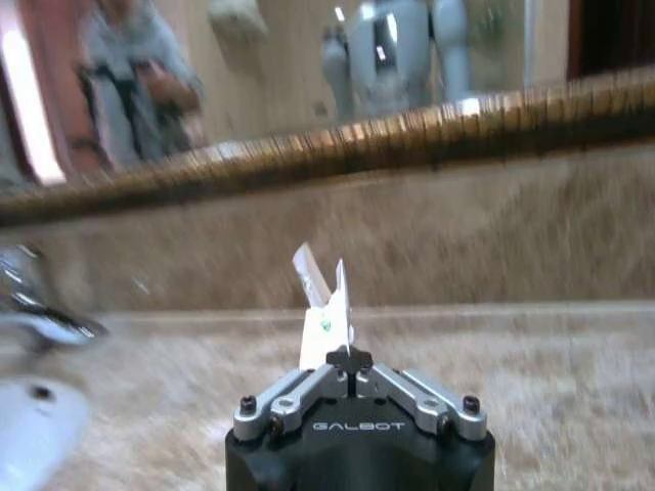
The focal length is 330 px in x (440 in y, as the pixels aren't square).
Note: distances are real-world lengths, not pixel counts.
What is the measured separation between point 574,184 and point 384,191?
198 mm

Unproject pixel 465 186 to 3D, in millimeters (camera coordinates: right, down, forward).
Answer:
(151, -56, 372)

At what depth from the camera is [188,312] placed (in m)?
0.51

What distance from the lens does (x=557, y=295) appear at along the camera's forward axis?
1.211 feet

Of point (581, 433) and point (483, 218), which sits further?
point (483, 218)

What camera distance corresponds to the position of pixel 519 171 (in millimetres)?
355

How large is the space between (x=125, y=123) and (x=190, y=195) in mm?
1195

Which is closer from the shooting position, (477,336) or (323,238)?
(477,336)

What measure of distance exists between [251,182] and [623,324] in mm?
426

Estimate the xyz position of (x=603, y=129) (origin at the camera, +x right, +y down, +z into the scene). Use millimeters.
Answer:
(269, -92, 326)

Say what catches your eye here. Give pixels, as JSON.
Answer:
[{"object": "packet", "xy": [323, 305]}]

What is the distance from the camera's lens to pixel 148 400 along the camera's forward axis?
34.1cm

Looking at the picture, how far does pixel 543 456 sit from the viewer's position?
220 millimetres

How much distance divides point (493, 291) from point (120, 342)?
1.630ft

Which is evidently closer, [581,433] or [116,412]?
[581,433]

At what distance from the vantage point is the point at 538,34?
5.707ft

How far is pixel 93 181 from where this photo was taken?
0.51 m

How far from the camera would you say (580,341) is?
0.32 meters
